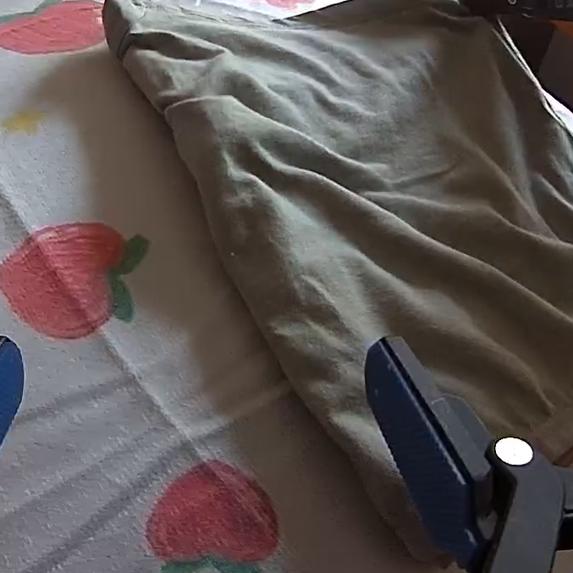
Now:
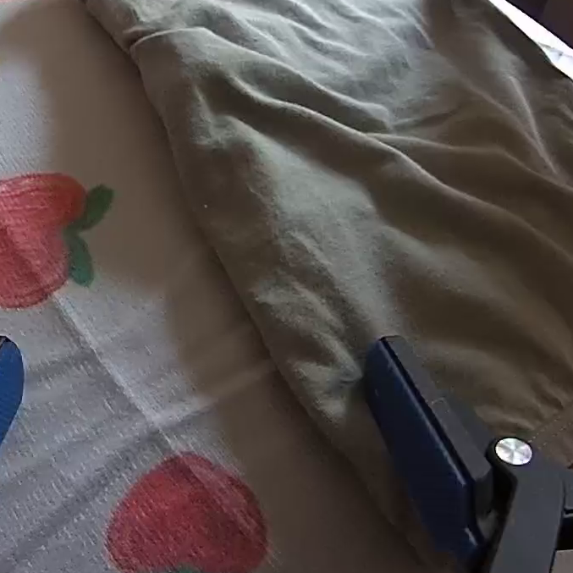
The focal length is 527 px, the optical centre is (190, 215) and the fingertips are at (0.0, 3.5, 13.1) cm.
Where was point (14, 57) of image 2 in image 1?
[56, 111]
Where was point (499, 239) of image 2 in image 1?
[480, 286]
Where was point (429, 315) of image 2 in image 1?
[417, 347]
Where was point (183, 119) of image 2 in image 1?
[213, 180]
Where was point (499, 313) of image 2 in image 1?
[477, 348]
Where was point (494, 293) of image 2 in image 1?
[473, 331]
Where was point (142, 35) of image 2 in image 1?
[176, 100]
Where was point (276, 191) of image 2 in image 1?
[291, 243]
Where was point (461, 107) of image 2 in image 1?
[456, 164]
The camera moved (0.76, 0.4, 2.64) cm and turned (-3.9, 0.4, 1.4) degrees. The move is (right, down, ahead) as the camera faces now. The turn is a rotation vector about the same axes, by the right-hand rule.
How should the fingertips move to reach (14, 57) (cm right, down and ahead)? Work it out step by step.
Match in image 1: (56, 111)
Lens distortion: too large to triangulate
Estimated depth ≈ 20.7 cm
Right of the camera ≈ -7.4 cm
Down from the camera ≈ -6.7 cm
From the fingertips = (right, down, depth) - fingertips = (-7.4, -6.7, 20.7) - (0.0, 3.5, 13.1) = (-7.4, -10.2, 7.6) cm
Is that point where the fingertips would close? no
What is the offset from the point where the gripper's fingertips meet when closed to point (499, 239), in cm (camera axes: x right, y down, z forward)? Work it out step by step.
Match in image 1: (480, 286)
Lens distortion: large, but it mostly cancels out here
Corrected for the turn = (480, 286) rotated by (3.9, -0.4, -1.4) degrees = (475, 243)
Shift in x = 475 - 499 = -24 px
Pixels from centre = 475 - 190 = 285 px
Depth = (focal length * move right - pixels from centre * move ahead) / shift = (527 * 0.76 - 285 * 2.64) / (-24) = (400.52 - 752.4) / (-24) = -351.88 / (-24) = 14.7 cm
Right of the camera ≈ 9.9 cm
Down from the camera ≈ 0.8 cm
From the fingertips = (right, down, depth) - fingertips = (9.9, 0.8, 14.7) - (0.0, 3.5, 13.1) = (9.9, -2.7, 1.6) cm
Is that point where the fingertips would close? no
